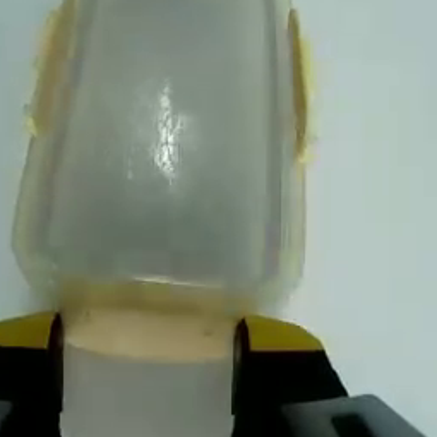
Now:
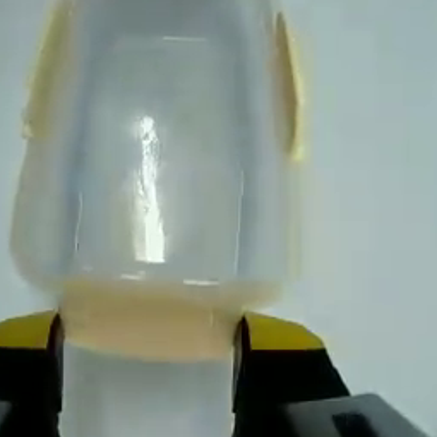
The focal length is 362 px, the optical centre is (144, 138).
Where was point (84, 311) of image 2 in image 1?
moved
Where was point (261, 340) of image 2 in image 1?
on the gripper
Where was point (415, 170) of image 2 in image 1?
out of view
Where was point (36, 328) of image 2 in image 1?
on the gripper
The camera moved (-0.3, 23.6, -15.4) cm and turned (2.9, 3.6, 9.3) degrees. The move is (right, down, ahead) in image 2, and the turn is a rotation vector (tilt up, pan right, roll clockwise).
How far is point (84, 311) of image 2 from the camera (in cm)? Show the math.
Match in image 1: it moved, so can't triangulate
Depth ≈ 11.1 cm
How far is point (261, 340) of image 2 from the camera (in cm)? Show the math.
Match in image 1: it moves with the camera, so can't triangulate
Depth ≈ 8.5 cm
